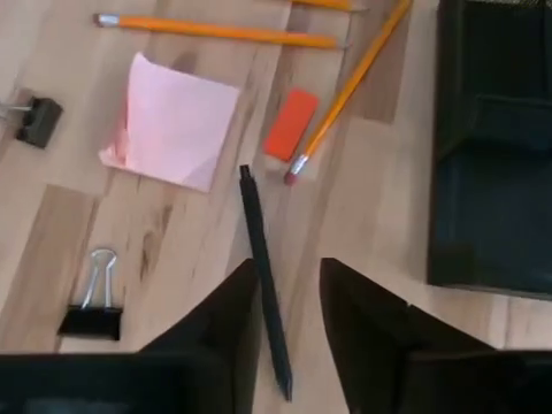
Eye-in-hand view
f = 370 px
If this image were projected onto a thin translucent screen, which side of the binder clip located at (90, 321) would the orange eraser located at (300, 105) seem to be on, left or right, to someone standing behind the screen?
left
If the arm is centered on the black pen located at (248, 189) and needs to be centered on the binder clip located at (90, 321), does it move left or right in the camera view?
left
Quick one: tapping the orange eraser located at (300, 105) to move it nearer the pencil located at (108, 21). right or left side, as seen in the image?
right
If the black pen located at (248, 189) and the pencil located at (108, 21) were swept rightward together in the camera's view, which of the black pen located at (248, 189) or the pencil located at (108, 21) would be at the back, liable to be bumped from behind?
the pencil
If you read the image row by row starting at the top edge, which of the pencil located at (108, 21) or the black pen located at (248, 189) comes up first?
the pencil
